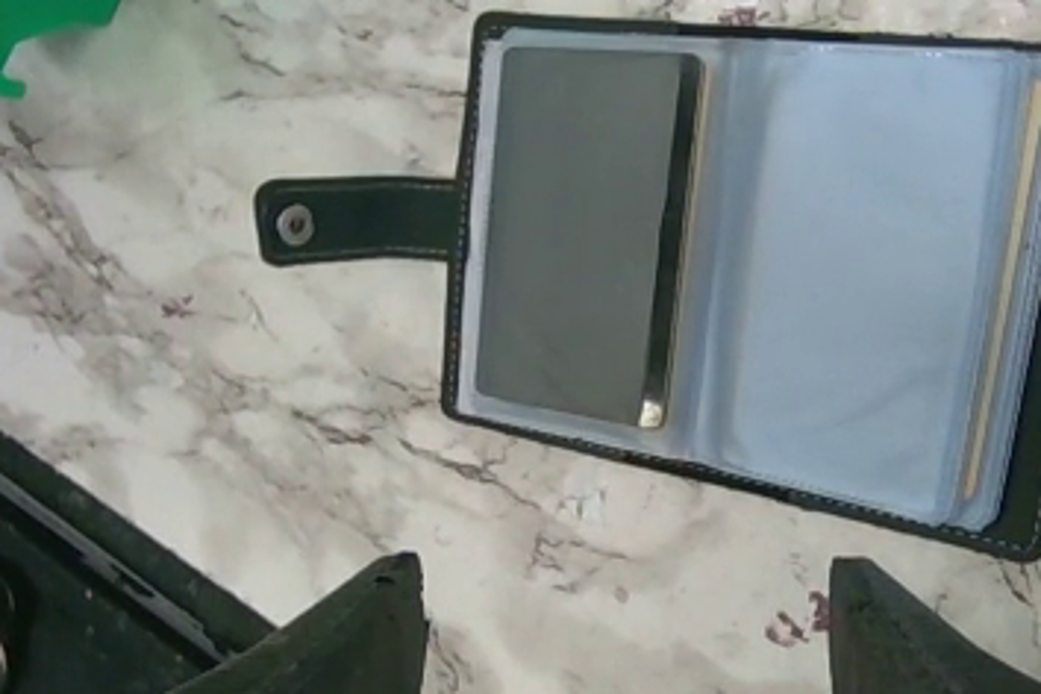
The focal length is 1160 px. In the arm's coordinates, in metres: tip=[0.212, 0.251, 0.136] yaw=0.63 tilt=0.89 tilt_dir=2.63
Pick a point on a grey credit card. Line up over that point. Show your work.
Grey credit card: at (595, 124)
Going straight down, the gripper lands at: (882, 482)
Offset right in the picture ≈ -0.068 m
Offset up in the picture ≈ 0.081 m
Picture right, in the arm's axes = (cos(yaw), sin(yaw)) = (cos(0.63), sin(0.63)) = (0.808, 0.589)
Picture up, in the arm's axes = (-sin(yaw), cos(yaw)) = (-0.589, 0.808)
Move = offset right · picture right + offset up · picture up = -0.068 · (0.808, 0.589) + 0.081 · (-0.589, 0.808) = (-0.103, 0.025) m
Target = tip + move = (0.212, 0.251) + (-0.103, 0.025) = (0.109, 0.276) m
Length of the move = √((-0.103)² + 0.025²) = 0.106 m
Already lined up (within 0.02 m)? 0.106 ≥ 0.02, so no
